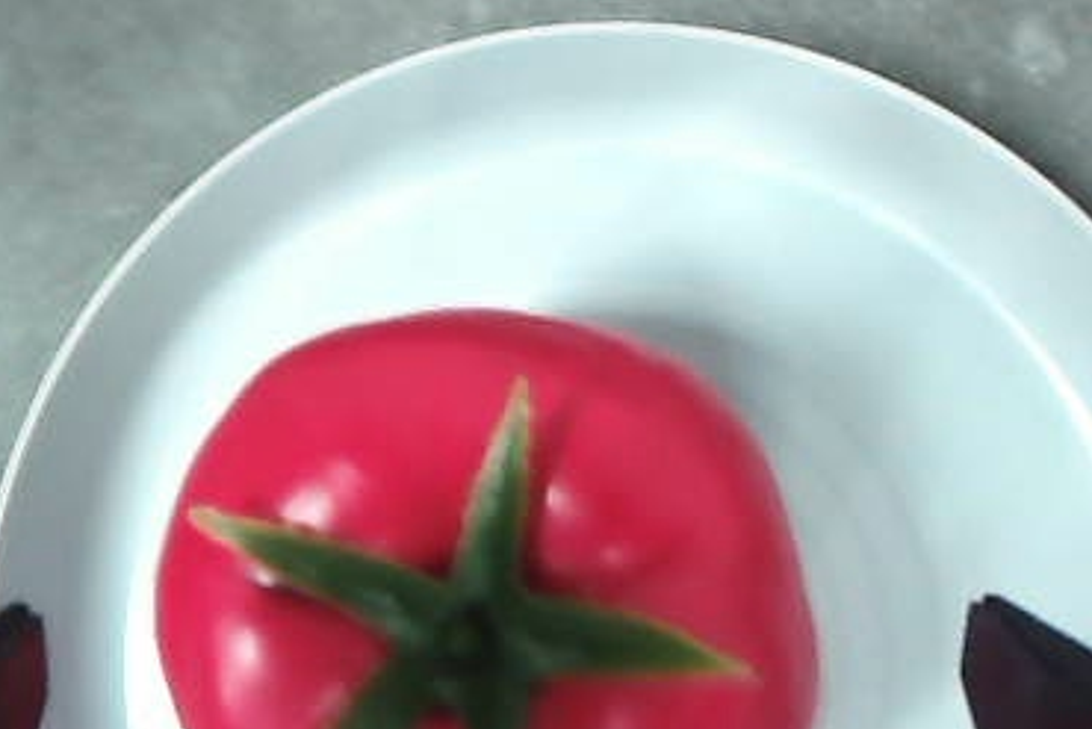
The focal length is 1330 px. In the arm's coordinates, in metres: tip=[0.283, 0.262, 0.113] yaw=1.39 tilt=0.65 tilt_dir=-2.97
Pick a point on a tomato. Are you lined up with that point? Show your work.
Tomato: pixel (491, 624)
Where the gripper would land if lowered straight down: (558, 642)
Gap right in the image ≈ -0.007 m
Gap up in the image ≈ 0.002 m
Image right, in the arm's axes = (cos(yaw), sin(yaw)) = (cos(1.39), sin(1.39)) = (0.180, 0.984)
Image up, in the arm's axes = (-sin(yaw), cos(yaw)) = (-0.984, 0.180)
Move = gap right * image right + gap up * image up = -0.007 * (0.180, 0.984) + 0.002 * (-0.984, 0.180) = (-0.003, -0.007) m
Target = tip + move = (0.283, 0.262) + (-0.003, -0.007) = (0.280, 0.255) m
Distance to move = sqrt((-0.003)^2 + (-0.007)^2) = 0.008 m
Lined up (within 0.02 m)? 0.008 < 0.02, so yes
